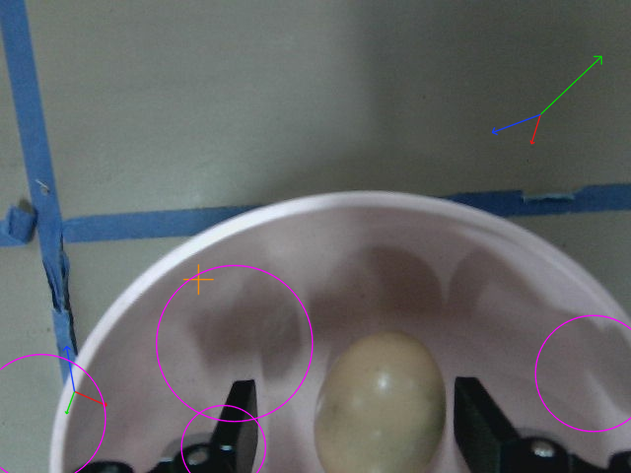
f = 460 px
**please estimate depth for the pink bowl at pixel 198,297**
5.7 inches

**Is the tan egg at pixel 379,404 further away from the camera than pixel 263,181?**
no

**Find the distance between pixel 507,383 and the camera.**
6.3 inches

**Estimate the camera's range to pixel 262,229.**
5.6 inches

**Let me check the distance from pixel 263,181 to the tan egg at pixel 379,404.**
3.4 inches

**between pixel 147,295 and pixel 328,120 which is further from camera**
pixel 328,120

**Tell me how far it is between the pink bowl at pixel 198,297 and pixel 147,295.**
1.4 inches

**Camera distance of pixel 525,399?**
6.1 inches

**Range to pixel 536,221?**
6.6 inches

